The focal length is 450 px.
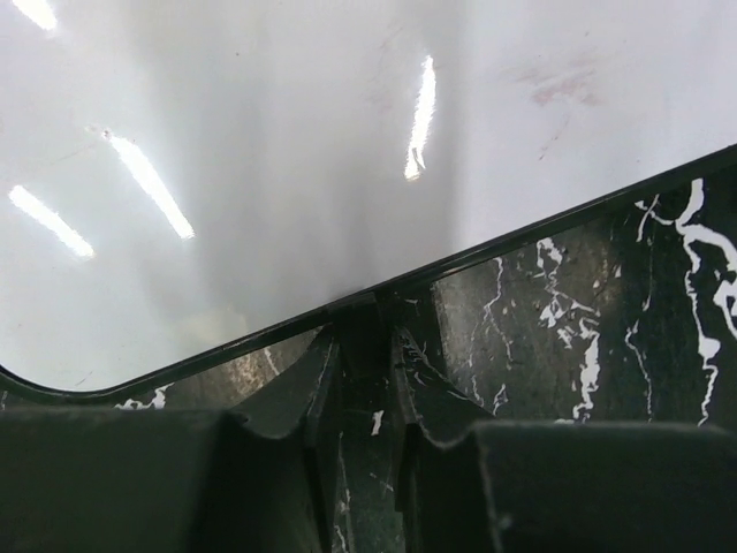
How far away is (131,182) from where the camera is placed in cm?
13.0

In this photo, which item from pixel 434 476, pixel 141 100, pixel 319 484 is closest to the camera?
pixel 434 476

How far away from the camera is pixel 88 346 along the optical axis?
14.4 cm

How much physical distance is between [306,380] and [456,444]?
0.06 m

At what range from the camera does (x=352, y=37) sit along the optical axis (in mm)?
127

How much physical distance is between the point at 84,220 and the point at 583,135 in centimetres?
15.1

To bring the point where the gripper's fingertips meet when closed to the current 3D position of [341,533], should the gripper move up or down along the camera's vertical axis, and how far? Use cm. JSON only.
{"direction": "down", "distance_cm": 6.9}

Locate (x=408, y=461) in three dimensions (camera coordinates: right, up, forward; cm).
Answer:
(0.7, -3.3, 8.1)

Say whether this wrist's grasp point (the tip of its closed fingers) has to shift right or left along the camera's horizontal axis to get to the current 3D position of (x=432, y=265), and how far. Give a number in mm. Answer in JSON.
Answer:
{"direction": "right", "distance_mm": 22}

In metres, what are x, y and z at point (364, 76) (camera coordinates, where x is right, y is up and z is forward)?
(-0.002, 0.059, 0.128)

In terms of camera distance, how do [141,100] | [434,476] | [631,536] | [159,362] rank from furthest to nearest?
[159,362] → [141,100] → [434,476] → [631,536]

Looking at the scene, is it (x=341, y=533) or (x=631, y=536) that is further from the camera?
(x=341, y=533)

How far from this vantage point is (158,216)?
0.13 meters

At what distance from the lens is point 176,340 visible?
148mm

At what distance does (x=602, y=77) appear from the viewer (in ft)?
0.43

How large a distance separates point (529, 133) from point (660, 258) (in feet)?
0.21

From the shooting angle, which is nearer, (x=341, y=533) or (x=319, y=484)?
(x=319, y=484)

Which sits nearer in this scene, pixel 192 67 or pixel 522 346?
pixel 192 67

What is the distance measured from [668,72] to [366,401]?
139 millimetres

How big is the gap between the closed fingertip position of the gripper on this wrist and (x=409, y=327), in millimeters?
16

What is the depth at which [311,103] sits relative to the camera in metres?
0.13

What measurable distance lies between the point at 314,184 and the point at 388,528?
0.389ft

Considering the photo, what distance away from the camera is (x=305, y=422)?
0.07 m

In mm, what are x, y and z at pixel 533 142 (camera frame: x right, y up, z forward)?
(49, 41, 133)

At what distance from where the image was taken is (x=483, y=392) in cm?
15.2

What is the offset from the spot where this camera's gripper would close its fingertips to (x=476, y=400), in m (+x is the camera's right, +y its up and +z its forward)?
(0.038, -0.021, 0.003)

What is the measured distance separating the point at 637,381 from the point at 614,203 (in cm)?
6.1
